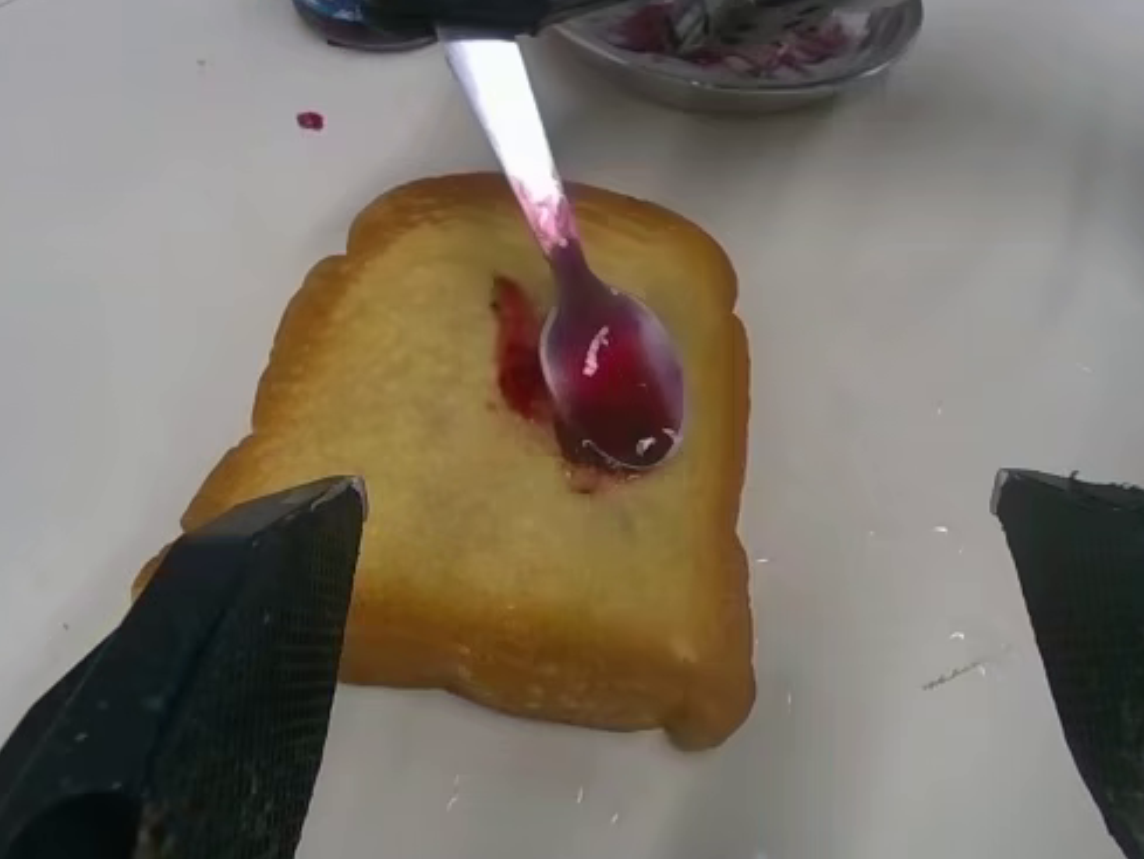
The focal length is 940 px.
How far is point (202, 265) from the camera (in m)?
0.24
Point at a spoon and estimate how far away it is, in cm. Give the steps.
Pixel: (611, 366)
Opposite edges: (502, 40), (644, 469)
Size in pixels = sqrt((644 - 502)**2 + (469 - 40)**2) = 452 px
Physical size ~ 9.2 cm
Depth = focal length * physical size / size in pixels = 940 * 9.2 / 452 = 19.1 cm
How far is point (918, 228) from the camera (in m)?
0.28
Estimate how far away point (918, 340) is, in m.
0.25
